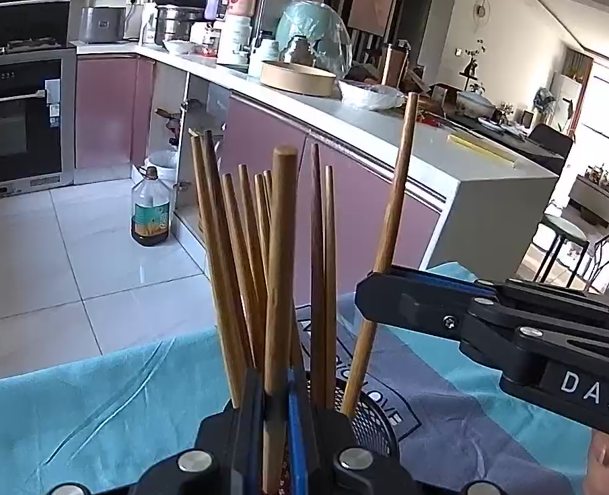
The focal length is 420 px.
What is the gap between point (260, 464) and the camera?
0.257ft

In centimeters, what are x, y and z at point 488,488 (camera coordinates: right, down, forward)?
(3.7, 4.5, 6.4)

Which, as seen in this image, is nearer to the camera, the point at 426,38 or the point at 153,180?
the point at 153,180

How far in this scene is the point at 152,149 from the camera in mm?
1919

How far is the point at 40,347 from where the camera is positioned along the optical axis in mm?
1117

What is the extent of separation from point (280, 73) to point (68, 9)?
5.591ft

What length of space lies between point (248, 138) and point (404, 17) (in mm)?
3250

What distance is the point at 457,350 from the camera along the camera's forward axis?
475mm

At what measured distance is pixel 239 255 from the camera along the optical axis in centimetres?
13.2

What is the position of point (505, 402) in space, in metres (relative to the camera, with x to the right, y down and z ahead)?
(0.233, 0.172, 0.411)

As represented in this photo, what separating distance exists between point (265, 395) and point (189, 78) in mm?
1616

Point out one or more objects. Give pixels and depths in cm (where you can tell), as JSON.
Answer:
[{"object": "oil bottle", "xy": [151, 209], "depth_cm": 168.2}, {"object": "tilted chopstick", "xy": [396, 189]}, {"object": "cloth", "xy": [66, 432], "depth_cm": 27.0}]

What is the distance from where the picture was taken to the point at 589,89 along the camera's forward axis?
461.9 centimetres

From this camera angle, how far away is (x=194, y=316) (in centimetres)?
143.1

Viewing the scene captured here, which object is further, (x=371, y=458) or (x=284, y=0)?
(x=284, y=0)

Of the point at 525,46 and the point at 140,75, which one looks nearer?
the point at 140,75

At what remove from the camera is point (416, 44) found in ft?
12.517

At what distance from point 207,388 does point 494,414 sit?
30.6cm
